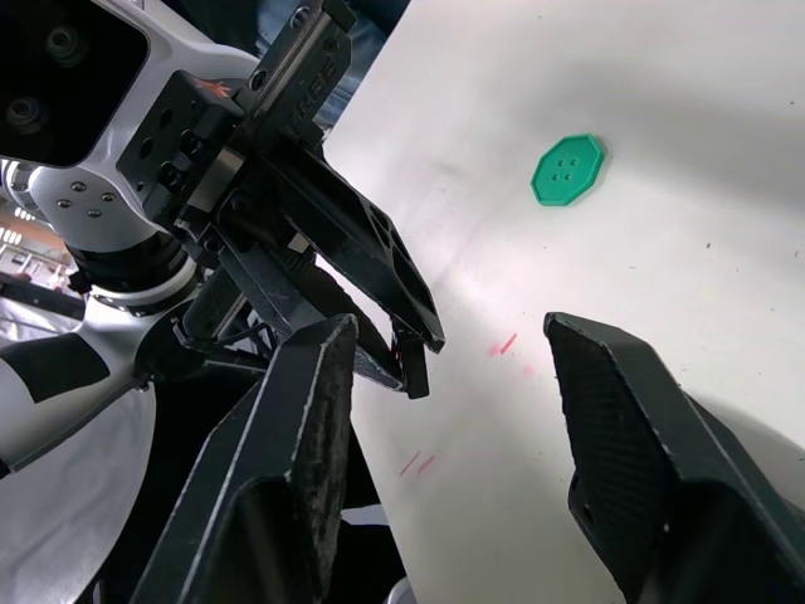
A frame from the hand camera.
Is the breadth of the green disc smaller than 100 mm? Yes or no?
Yes.
What is the distance between the camera and the green disc, in mm? A rough figure will do.
About 283 mm.
